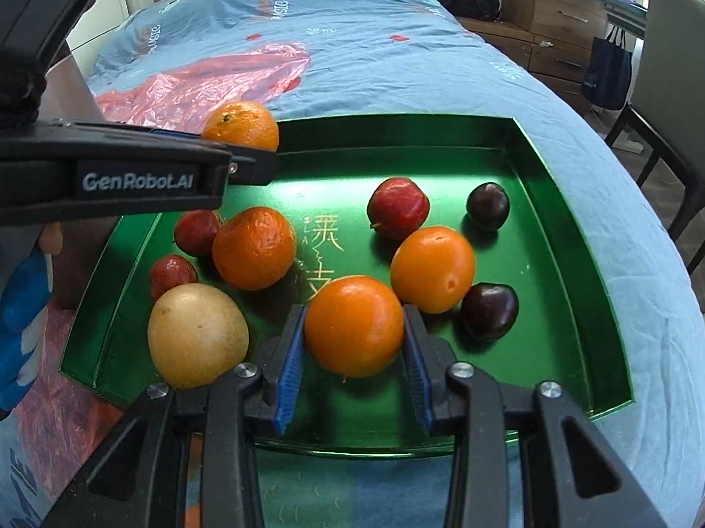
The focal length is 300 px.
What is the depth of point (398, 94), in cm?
30.0
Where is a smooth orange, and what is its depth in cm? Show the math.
Location: (253, 249)
Edges: (235, 215), (275, 282)
Apparent size = sqrt((275 - 235)^2 + (282 - 215)^2) = 78 px
Real size: about 3.9 cm
Depth = focal length * real size / apparent size = 300 * 3.9 / 78 = 15.0 cm
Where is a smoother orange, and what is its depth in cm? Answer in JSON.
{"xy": [355, 316], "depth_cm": 9.3}
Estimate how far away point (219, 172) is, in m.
0.08
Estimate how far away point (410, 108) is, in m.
0.27
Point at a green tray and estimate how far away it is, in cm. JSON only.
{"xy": [565, 338], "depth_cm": 12.4}
